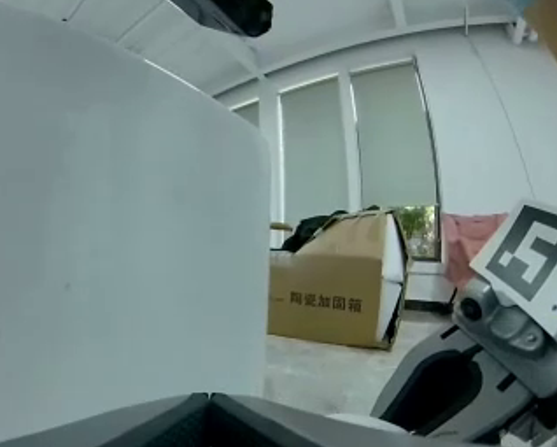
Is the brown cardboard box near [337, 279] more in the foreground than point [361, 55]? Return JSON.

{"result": true}

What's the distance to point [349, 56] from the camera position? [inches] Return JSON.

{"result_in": 116}

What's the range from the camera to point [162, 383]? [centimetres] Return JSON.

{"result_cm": 19}

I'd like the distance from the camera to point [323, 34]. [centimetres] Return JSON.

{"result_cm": 277}

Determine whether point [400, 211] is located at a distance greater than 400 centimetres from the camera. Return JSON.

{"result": false}

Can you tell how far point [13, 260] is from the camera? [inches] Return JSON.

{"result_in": 4}

